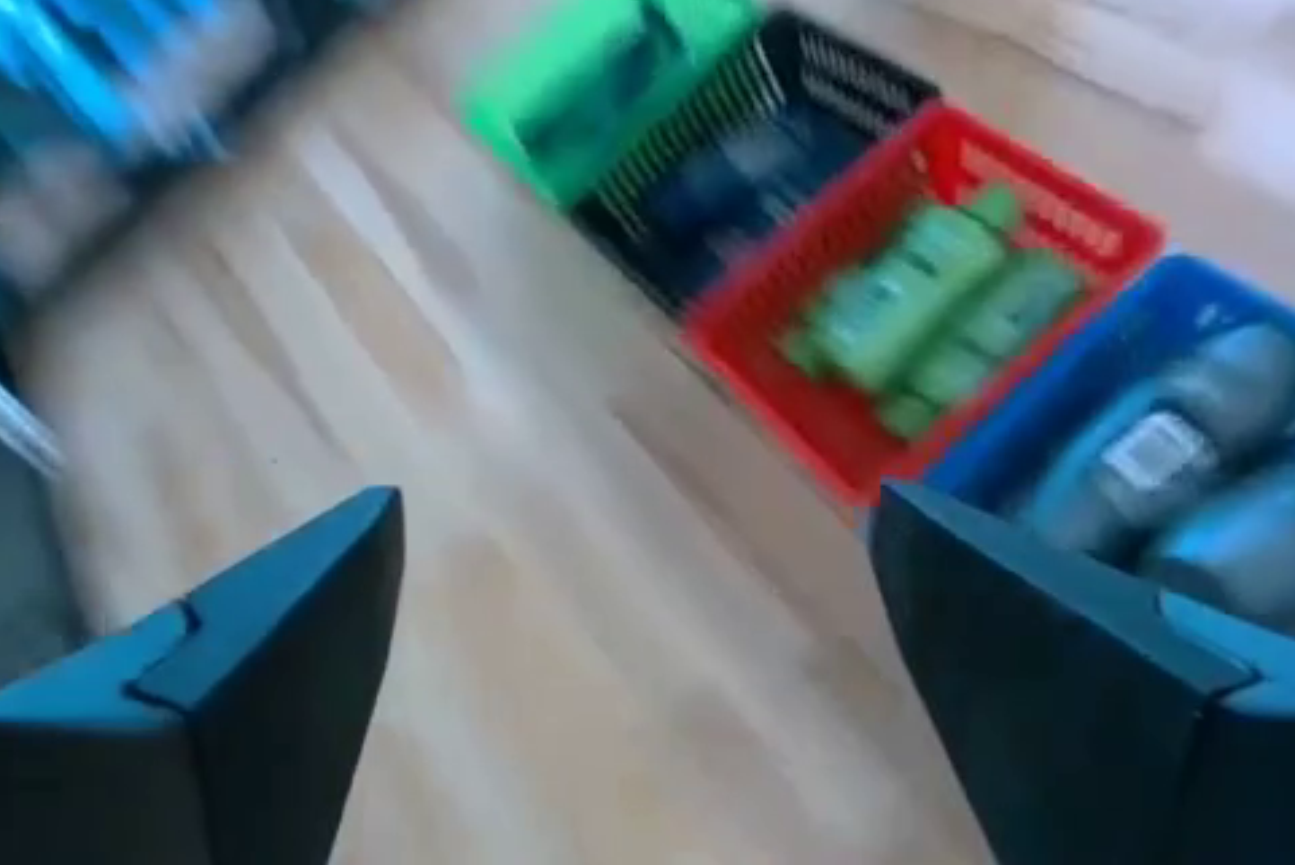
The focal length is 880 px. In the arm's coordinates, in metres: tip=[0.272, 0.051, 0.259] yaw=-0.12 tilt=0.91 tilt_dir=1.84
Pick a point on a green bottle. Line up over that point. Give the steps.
Green bottle: pixel (876, 316)
Spot straight below the gripper: (923, 727)
Offset right in the image ≈ 0.011 m, after correcting for the viewing angle (in raw pixels, the point is left of the landing spot)
Offset up in the image ≈ 0.161 m
Image right, in the arm's axes = (cos(yaw), sin(yaw)) = (cos(-0.12), sin(-0.12)) = (0.993, -0.120)
Image up, in the arm's axes = (-sin(yaw), cos(yaw)) = (0.120, 0.993)
Move = offset right × image right + offset up × image up = 0.011 × (0.993, -0.120) + 0.161 × (0.120, 0.993) = (0.030, 0.159) m
Target = tip + move = (0.272, 0.051) + (0.030, 0.159) = (0.302, 0.210) m
Distance to move = √(0.030² + 0.159²) = 0.162 m
Lined up before the move (within 0.02 m)? 0.162 ≥ 0.02, so no
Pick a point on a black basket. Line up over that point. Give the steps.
Black basket: pixel (798, 66)
Spot straight below the gripper: (923, 727)
Offset right in the image ≈ -0.006 m
Offset up in the image ≈ 0.325 m
Image right, in the arm's axes = (cos(yaw), sin(yaw)) = (cos(-0.12), sin(-0.12)) = (0.993, -0.120)
Image up, in the arm's axes = (-sin(yaw), cos(yaw)) = (0.120, 0.993)
Move = offset right × image right + offset up × image up = -0.006 × (0.993, -0.120) + 0.325 × (0.120, 0.993) = (0.033, 0.323) m
Target = tip + move = (0.272, 0.051) + (0.033, 0.323) = (0.305, 0.374) m
Distance to move = √(0.033² + 0.323²) = 0.325 m
Lined up before the move (within 0.02 m)? 0.325 ≥ 0.02, so no
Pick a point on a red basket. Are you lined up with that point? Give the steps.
Red basket: pixel (946, 154)
Spot straight below the gripper: (923, 727)
Offset right in the image ≈ 0.052 m
Offset up in the image ≈ 0.228 m
Image right, in the arm's axes = (cos(yaw), sin(yaw)) = (cos(-0.12), sin(-0.12)) = (0.993, -0.120)
Image up, in the arm's axes = (-sin(yaw), cos(yaw)) = (0.120, 0.993)
Move = offset right × image right + offset up × image up = 0.052 × (0.993, -0.120) + 0.228 × (0.120, 0.993) = (0.079, 0.220) m
Target = tip + move = (0.272, 0.051) + (0.079, 0.220) = (0.351, 0.271) m
Distance to move = √(0.079² + 0.220²) = 0.234 m
Lined up (within 0.02 m)? 0.234 ≥ 0.02, so no
